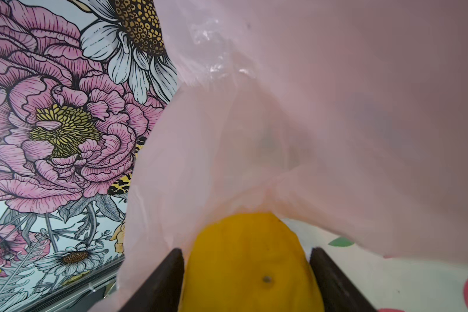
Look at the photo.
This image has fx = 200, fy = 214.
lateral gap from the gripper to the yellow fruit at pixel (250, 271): Right by 0.1 cm
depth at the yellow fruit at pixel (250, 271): 7.4 cm
